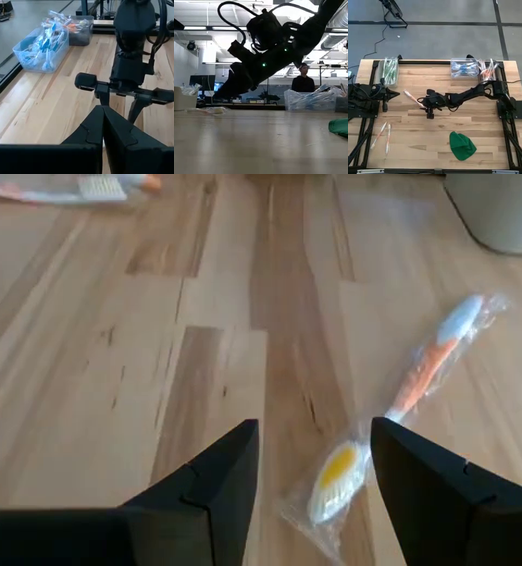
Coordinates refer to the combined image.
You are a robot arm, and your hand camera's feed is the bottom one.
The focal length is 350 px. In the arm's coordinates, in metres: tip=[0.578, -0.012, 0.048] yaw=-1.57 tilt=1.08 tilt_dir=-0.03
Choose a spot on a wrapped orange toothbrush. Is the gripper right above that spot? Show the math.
Wrapped orange toothbrush: at (401, 398)
Going straight down, the gripper lands at: (304, 488)
Gap right in the picture: about 0.050 m
Gap up in the picture: about 0.047 m
Picture right, in the arm's axes = (cos(yaw), sin(yaw)) = (cos(-1.57), sin(-1.57)) = (0.001, -1.000)
Picture up, in the arm's axes = (-sin(yaw), cos(yaw)) = (1.000, 0.001)
Move = gap right * picture right + gap up * picture up = 0.050 * (0.001, -1.000) + 0.047 * (1.000, 0.001) = (0.047, -0.050) m
Target = tip + move = (0.578, -0.012) + (0.047, -0.050) = (0.625, -0.062) m
Distance to move = sqrt(0.047^2 + (-0.050)^2) = 0.069 m
Lined up (within 0.02 m)? 0.069 >= 0.02, so no
